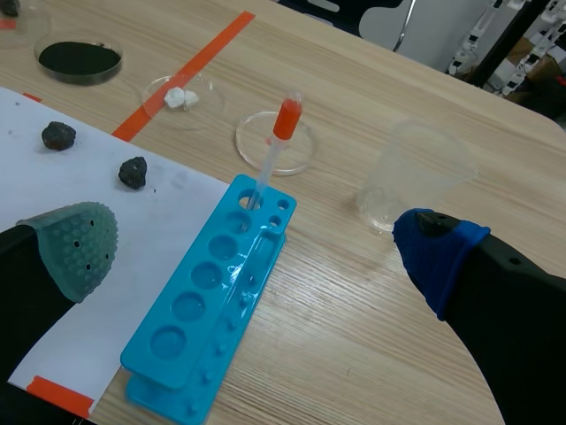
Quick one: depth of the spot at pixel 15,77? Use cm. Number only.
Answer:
35.8
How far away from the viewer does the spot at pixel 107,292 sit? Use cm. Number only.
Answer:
26.4
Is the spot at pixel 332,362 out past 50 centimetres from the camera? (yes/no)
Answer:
No.
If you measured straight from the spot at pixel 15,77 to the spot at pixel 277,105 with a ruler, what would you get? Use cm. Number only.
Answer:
28.2
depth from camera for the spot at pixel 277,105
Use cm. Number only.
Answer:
42.7
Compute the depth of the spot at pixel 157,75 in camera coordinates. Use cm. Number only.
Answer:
40.9
